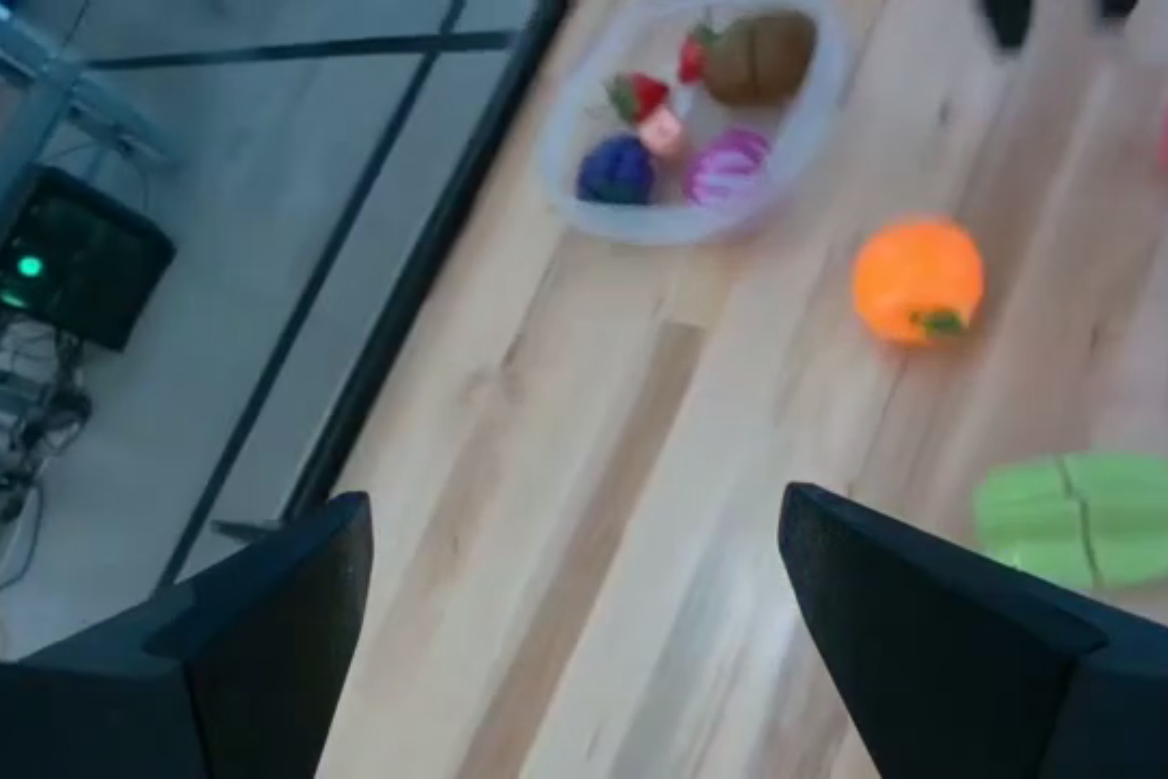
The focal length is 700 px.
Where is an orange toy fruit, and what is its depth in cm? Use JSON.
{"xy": [918, 278], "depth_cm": 30.4}
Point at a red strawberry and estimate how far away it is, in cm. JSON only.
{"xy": [639, 94], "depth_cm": 45.1}
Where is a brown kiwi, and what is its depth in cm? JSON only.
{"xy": [758, 57], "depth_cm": 38.7}
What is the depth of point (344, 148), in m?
2.25
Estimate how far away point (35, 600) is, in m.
2.34
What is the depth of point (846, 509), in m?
0.09
